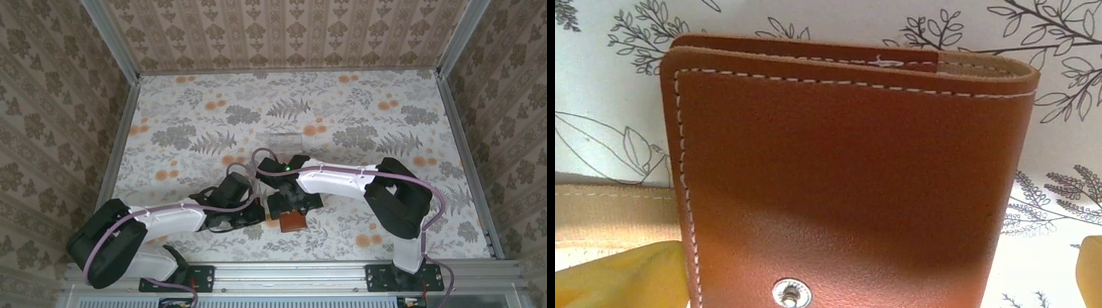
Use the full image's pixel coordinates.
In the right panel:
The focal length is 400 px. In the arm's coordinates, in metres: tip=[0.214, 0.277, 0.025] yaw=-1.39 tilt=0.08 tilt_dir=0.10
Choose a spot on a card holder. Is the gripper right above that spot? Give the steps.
Card holder: at (859, 199)
Where the gripper would land: (886, 257)
Error right in the picture ~ -0.005 m
Error up in the picture ~ 0.021 m
Picture right, in the arm's axes = (cos(yaw), sin(yaw)) = (cos(-1.39), sin(-1.39)) = (0.180, -0.984)
Picture up, in the arm's axes = (-sin(yaw), cos(yaw)) = (0.984, 0.180)
Move = error right * picture right + error up * picture up = -0.005 * (0.180, -0.984) + 0.021 * (0.984, 0.180) = (0.020, 0.009) m
New position = tip + move = (0.214, 0.277) + (0.020, 0.009) = (0.234, 0.286) m
Length of the move = sqrt(0.020**2 + 0.009**2) = 0.022 m
Lined up (within 0.02 m)? 0.022 >= 0.02, so no
